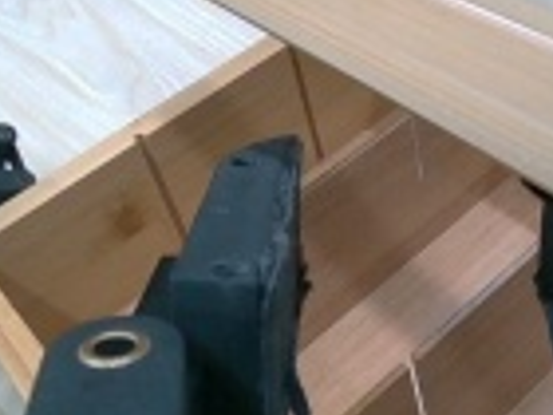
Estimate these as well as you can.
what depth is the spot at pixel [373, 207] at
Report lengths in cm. about 30.0cm
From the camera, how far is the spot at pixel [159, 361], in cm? about 6.8cm
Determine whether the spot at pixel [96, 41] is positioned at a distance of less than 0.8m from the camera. yes
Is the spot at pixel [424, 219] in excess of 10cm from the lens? yes
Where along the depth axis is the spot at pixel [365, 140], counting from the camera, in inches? about 11.2in
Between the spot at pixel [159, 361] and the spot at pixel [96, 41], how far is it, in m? about 0.464m
